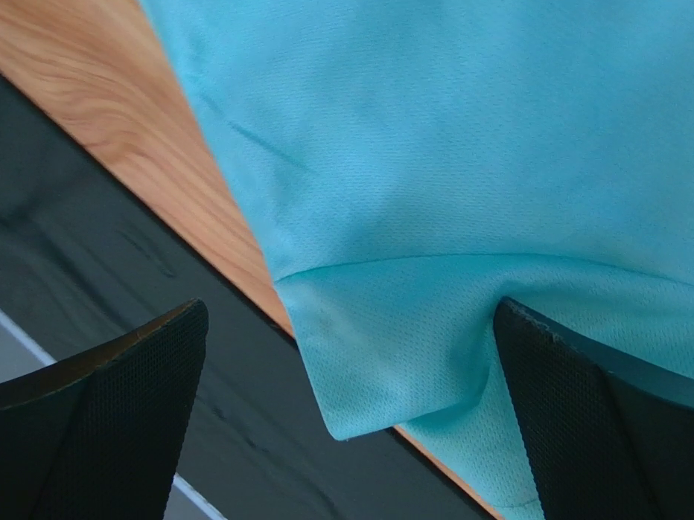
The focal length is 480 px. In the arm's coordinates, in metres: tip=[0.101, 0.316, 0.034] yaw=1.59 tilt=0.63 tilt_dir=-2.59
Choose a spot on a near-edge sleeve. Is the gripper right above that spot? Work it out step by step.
Near-edge sleeve: pixel (389, 341)
Spot straight below the gripper: (366, 291)
Error right in the image: about 0.010 m
Error up in the image: about -0.015 m
Image right, in the arm's axes = (cos(yaw), sin(yaw)) = (cos(1.59), sin(1.59)) = (-0.019, 1.000)
Image up, in the arm's axes = (-sin(yaw), cos(yaw)) = (-1.000, -0.019)
Move = error right * image right + error up * image up = 0.010 * (-0.019, 1.000) + (-0.015) * (-1.000, -0.019) = (0.015, 0.010) m
New position = tip + move = (0.101, 0.316) + (0.015, 0.010) = (0.116, 0.326) m
Length of the move = sqrt(0.015^2 + 0.010^2) = 0.018 m
Lined up (within 0.02 m)? 0.018 < 0.02, so yes
